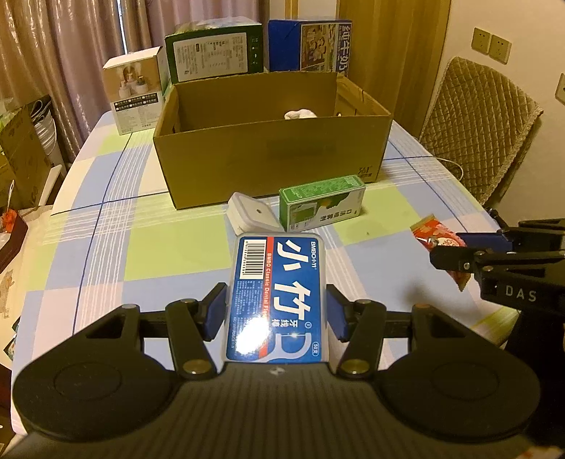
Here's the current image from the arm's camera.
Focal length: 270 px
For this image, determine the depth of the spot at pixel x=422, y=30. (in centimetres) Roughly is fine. 70
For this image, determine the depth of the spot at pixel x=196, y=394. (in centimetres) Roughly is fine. 5
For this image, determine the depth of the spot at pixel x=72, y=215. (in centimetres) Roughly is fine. 38
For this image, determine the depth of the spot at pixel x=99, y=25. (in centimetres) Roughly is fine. 87
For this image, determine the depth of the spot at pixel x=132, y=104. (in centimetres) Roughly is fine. 51
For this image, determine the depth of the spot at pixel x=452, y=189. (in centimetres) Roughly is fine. 45
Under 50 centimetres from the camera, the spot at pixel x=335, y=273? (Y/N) Y
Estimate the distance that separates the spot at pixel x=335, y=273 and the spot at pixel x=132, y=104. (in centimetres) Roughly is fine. 57
